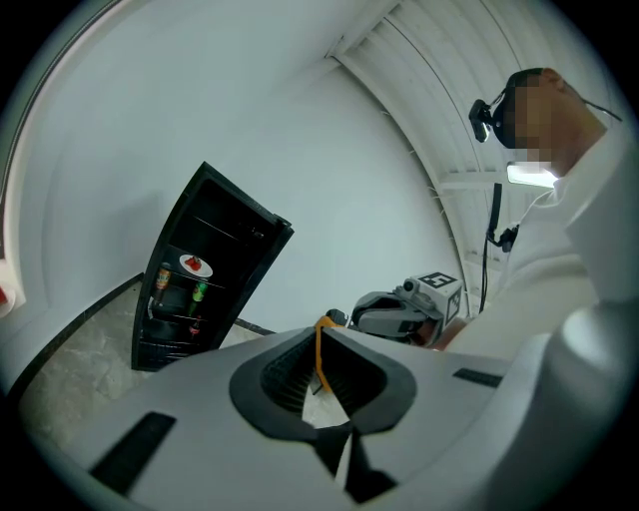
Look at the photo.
Operator: Distance of the point at x=360, y=232 from the lens (inches)? Reply in plain English.
Robot: In camera coordinates, the point at x=360, y=232 has a depth of 57.5 in.
Operator: Distance of the point at x=358, y=133 from the lens (inches)? Reply in plain English.
Robot: In camera coordinates, the point at x=358, y=133 has a depth of 46.9 in.
Operator: Distance of the point at x=353, y=160 from the lens (inches)? Reply in plain English.
Robot: In camera coordinates, the point at x=353, y=160 has a depth of 49.1 in.
Operator: Distance of the point at x=323, y=192 from the lens (inches)? Reply in plain English.
Robot: In camera coordinates, the point at x=323, y=192 has a depth of 48.2 in.
Operator: Distance of the point at x=440, y=304 from the lens (inches)? Reply in plain English.
Robot: In camera coordinates, the point at x=440, y=304 has a depth of 7.3 in.
